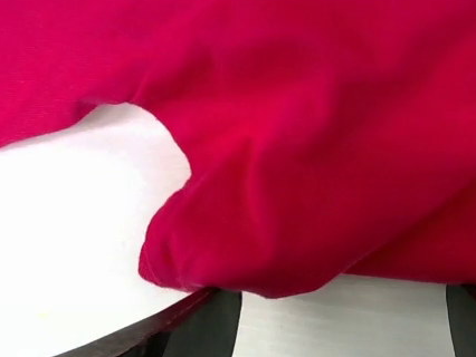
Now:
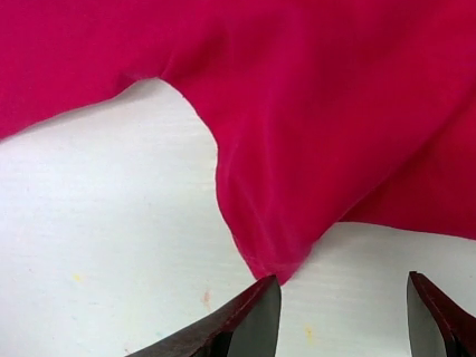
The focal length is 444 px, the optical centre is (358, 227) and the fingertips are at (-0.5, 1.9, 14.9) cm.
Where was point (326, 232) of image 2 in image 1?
[332, 280]
